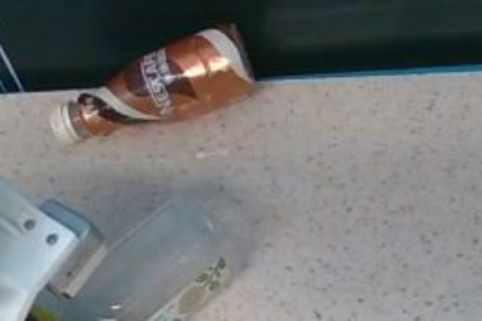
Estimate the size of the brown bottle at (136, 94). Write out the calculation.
Actual size ~ 16.5 cm
Opposite edges: (50, 123), (246, 58)
Apparent size = sqrt((246 - 50)**2 + (123 - 58)**2) = 206 px
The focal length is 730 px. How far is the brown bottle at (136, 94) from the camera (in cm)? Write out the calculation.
Distance from the camera = focal length * actual size / apparent size = 730 * 16.5 / 206 = 58.5 cm
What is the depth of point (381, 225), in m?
0.48
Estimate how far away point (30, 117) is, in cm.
63.8
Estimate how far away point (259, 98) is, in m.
0.58
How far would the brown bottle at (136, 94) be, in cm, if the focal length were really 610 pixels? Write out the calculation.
Distance from the camera = focal length * actual size / apparent size = 610 * 16.5 / 206 = 48.9 cm
